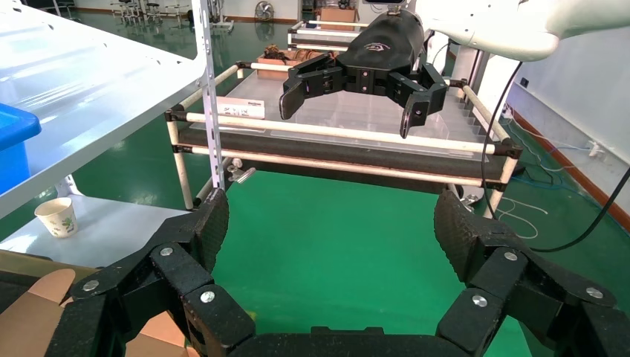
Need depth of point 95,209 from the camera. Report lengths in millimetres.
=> 812 millimetres
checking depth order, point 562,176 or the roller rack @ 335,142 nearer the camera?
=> The roller rack @ 335,142
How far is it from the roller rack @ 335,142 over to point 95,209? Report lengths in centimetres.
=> 68 centimetres
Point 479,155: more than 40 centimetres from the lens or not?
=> Yes
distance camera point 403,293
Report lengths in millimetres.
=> 552 millimetres
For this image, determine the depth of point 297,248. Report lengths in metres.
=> 0.62 metres
